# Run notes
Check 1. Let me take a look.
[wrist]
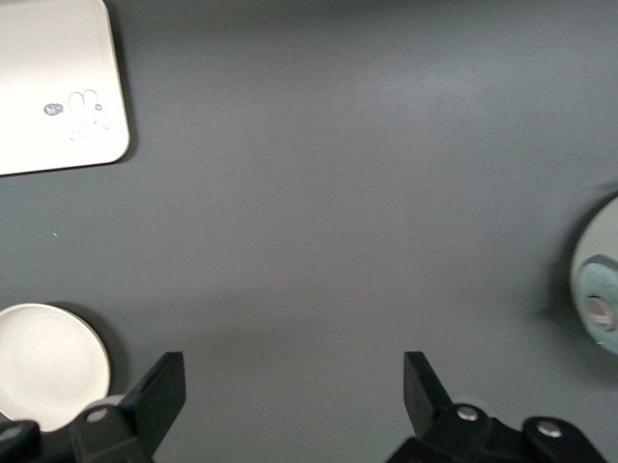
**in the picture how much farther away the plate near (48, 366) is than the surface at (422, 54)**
The additional distance from the camera to the plate near (48, 366), beyond the surface at (422, 54), is 9.0 centimetres.

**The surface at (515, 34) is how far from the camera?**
The surface at (515, 34) appears at a camera distance of 46.3 centimetres.

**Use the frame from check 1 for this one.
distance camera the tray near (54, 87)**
From the look of it, the tray near (54, 87) is 50.0 centimetres from the camera.

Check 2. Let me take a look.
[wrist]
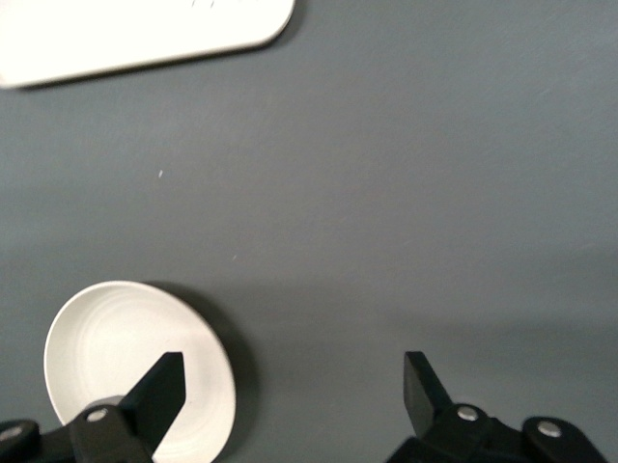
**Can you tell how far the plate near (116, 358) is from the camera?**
The image puts the plate near (116, 358) at a depth of 36.7 centimetres.

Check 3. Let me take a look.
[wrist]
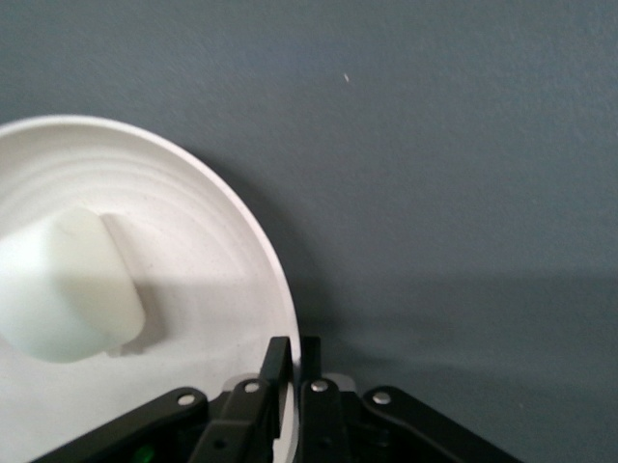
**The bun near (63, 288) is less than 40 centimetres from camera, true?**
yes

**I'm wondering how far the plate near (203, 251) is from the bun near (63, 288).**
Going straight from the bun near (63, 288) to the plate near (203, 251) covers 5.9 centimetres.

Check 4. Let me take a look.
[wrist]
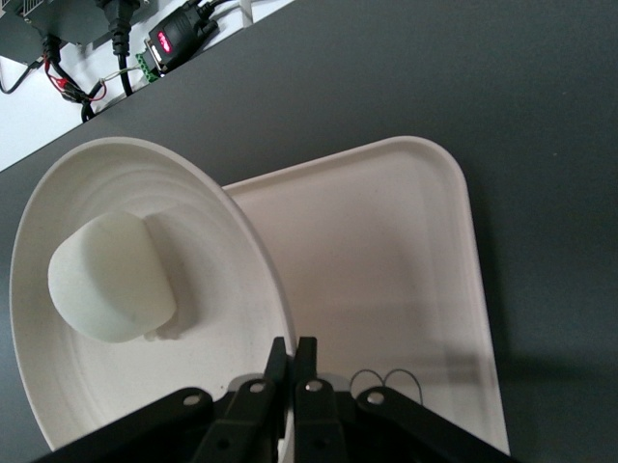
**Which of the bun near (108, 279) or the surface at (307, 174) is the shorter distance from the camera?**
When the bun near (108, 279) and the surface at (307, 174) are compared by distance to the camera, the closer is the bun near (108, 279).

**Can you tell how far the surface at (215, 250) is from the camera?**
The distance from the camera to the surface at (215, 250) is 17.4 centimetres.

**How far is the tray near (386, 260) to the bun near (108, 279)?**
The estimated distance from the bun near (108, 279) to the tray near (386, 260) is 13.9 centimetres.

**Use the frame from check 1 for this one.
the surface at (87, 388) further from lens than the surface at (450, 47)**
yes

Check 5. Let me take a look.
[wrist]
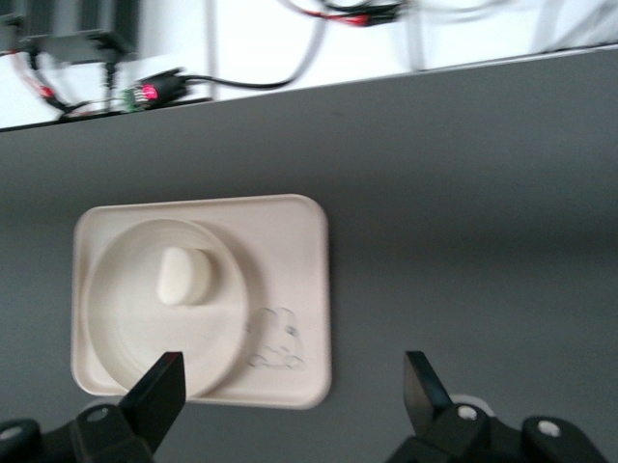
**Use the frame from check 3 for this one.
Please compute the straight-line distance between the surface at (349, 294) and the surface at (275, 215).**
distance from the surface at (349, 294) to the surface at (275, 215) is roughly 4.8 centimetres

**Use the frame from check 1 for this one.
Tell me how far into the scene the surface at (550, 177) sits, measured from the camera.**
The distance from the camera to the surface at (550, 177) comes out to 48.8 centimetres.

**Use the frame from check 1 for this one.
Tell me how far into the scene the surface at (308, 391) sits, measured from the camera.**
Seen from the camera, the surface at (308, 391) lies at a depth of 55.4 centimetres.

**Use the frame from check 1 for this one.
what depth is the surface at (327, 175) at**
From the look of it, the surface at (327, 175) is 50.3 centimetres from the camera.

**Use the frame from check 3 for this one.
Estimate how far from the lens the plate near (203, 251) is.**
From where the picture was taken, the plate near (203, 251) is about 17.8 centimetres away.

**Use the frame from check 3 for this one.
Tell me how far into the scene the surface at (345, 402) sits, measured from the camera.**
From the lens, the surface at (345, 402) is about 11.7 centimetres away.

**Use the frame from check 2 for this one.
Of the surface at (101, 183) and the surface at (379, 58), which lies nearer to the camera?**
The nearer to the camera, of the surface at (101, 183) and the surface at (379, 58), is the surface at (379, 58).

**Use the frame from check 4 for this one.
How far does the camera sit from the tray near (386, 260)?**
In camera coordinates, the tray near (386, 260) has a depth of 20.6 centimetres.

